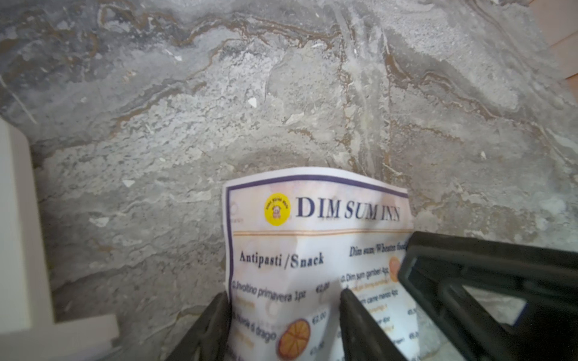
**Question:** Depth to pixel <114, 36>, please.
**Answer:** 4.2 inches

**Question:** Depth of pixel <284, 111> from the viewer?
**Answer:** 5.0 inches

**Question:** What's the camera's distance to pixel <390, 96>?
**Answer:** 6.0 inches

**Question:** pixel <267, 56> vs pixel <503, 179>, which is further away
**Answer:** pixel <503, 179>

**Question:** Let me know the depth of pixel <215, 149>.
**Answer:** 4.3 inches

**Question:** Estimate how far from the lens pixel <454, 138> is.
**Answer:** 6.5 inches

